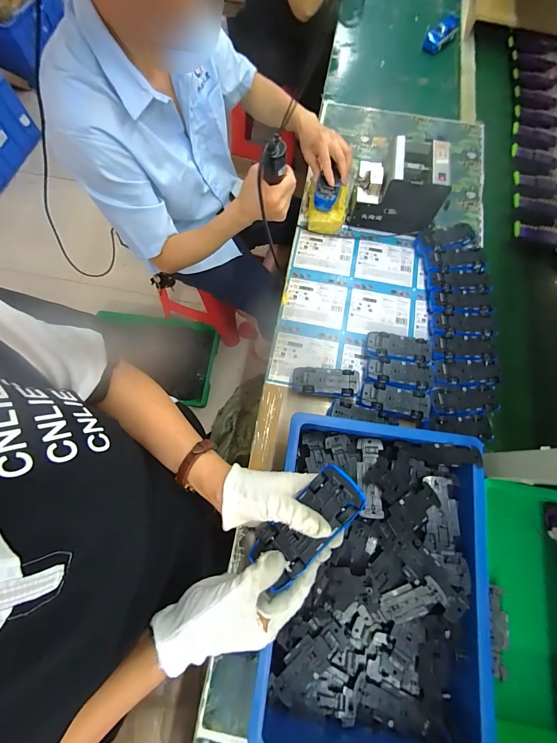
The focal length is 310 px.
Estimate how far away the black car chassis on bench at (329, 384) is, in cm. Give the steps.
Endpoints: (290, 380), (360, 385)
Physical span ≈ 13.9 cm
Span in the image = √((360 - 290)² + (385 - 380)²) = 70 px
Distance = focal length · physical span / span in the image = 310 · 13.9 / 70 = 61.6 cm
